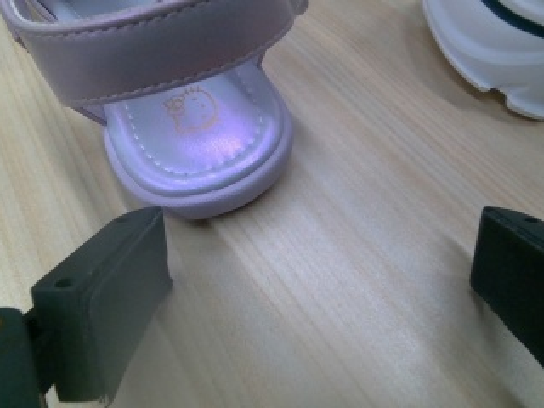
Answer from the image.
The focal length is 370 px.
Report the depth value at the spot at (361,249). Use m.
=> roughly 0.103 metres
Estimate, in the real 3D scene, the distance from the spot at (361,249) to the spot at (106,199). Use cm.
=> roughly 7.8 centimetres
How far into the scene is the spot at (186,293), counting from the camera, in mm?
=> roughly 100 millimetres
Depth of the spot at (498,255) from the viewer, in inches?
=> roughly 3.0 inches
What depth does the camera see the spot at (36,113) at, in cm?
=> roughly 13.2 centimetres
